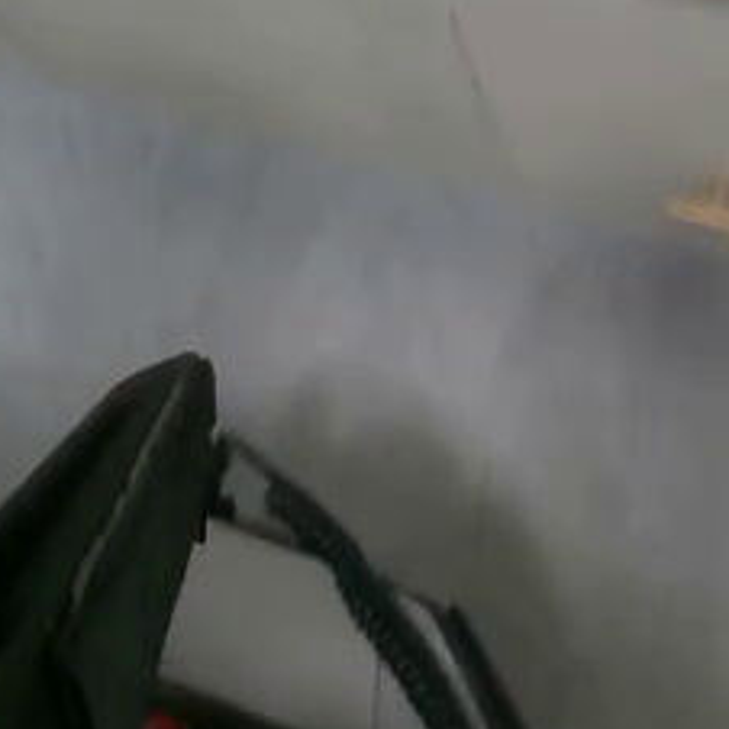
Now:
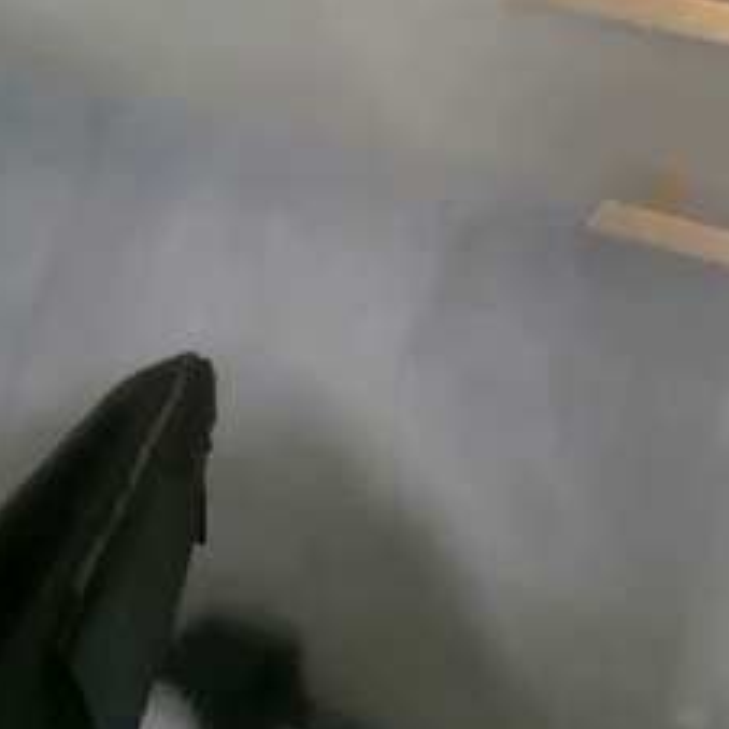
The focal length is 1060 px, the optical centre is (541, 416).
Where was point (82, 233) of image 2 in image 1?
[231, 265]
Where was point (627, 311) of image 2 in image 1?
[686, 333]
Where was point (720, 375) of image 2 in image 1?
out of view
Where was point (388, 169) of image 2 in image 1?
[490, 217]
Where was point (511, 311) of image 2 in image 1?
[588, 332]
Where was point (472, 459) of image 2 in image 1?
[550, 453]
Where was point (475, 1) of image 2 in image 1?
[593, 15]
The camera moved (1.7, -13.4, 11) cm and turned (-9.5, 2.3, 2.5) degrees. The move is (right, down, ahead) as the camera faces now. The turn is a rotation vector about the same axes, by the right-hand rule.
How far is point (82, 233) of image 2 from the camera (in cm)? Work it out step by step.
Match in image 1: (231, 265)
Lens distortion: small
With the camera's turn undone = (231, 265) rotated by (9.5, -2.3, -2.5) degrees = (161, 92)
Disparity in y = 92 - 233 = -141 px
Pixels from centre = 92 - 416 = -324 px
Depth = (focal length * move down - pixels from centre * move ahead) / disparity = (1060 * (-13.4) - (-324) * 11) / (-141) = (-14204 - (-3564)) / (-141) = -10640 / (-141) = 75.5 cm
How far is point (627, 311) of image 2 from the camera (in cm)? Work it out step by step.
Match in image 1: (686, 333)
Lens distortion: small
With the camera's turn undone = (686, 333) rotated by (9.5, -2.3, -2.5) degrees = (638, 147)
Disparity in y = 147 - 311 = -164 px
Pixels from centre = 147 - 416 = -269 px
Depth = (focal length * move down - pixels from centre * move ahead) / disparity = (1060 * (-13.4) - (-269) * 11) / (-164) = (-14204 - (-2959)) / (-164) = -11245 / (-164) = 68.6 cm
